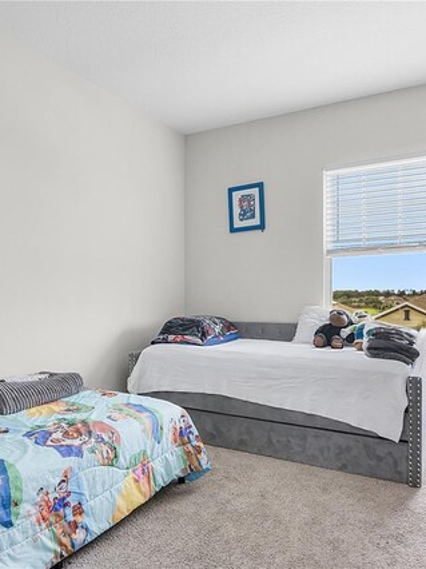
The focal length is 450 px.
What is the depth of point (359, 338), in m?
3.199
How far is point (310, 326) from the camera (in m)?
3.574
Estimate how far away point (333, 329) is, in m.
3.311
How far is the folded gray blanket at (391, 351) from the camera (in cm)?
253.1
